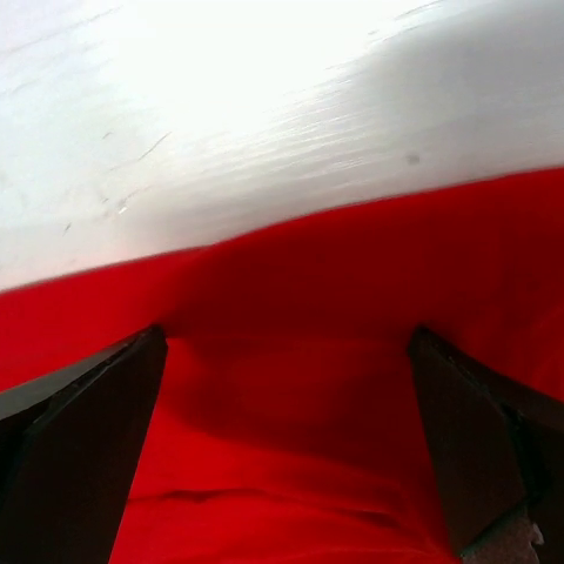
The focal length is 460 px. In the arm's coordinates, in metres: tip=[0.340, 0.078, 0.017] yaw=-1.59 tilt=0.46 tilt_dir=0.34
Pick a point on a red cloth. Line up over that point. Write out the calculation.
Red cloth: pixel (284, 455)
Going straight down, the gripper lands at: (287, 340)
Gap right in the picture ≈ -0.001 m
Gap up in the picture ≈ -0.048 m
Picture right, in the arm's axes = (cos(yaw), sin(yaw)) = (cos(-1.59), sin(-1.59)) = (-0.019, -1.000)
Picture up, in the arm's axes = (-sin(yaw), cos(yaw)) = (1.000, -0.019)
Move = gap right · picture right + gap up · picture up = -0.001 · (-0.019, -1.000) + (-0.048) · (1.000, -0.019) = (-0.048, 0.002) m
New position = tip + move = (0.340, 0.078) + (-0.048, 0.002) = (0.292, 0.080) m
Length of the move = √((-0.048)² + 0.002²) = 0.048 m
Already lined up (within 0.02 m)? 0.048 ≥ 0.02, so no
